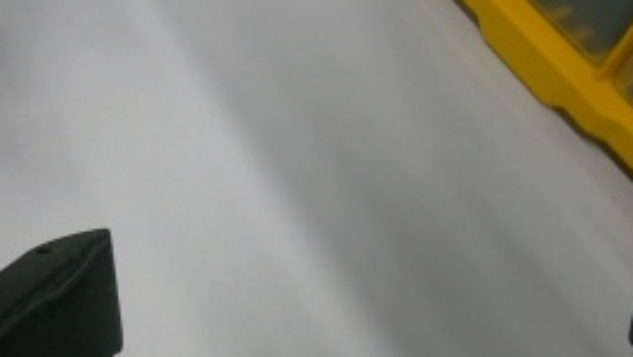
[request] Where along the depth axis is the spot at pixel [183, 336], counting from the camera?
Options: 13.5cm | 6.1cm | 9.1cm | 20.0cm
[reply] 20.0cm
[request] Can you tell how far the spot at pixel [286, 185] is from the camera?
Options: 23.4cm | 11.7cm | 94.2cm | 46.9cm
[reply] 23.4cm
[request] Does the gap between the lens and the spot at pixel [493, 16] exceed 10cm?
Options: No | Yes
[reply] Yes
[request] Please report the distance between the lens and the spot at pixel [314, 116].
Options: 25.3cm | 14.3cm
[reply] 25.3cm
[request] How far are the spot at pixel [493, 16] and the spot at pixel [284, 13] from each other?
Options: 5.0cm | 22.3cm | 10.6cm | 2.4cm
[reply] 10.6cm
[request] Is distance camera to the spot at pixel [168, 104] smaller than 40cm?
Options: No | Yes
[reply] Yes
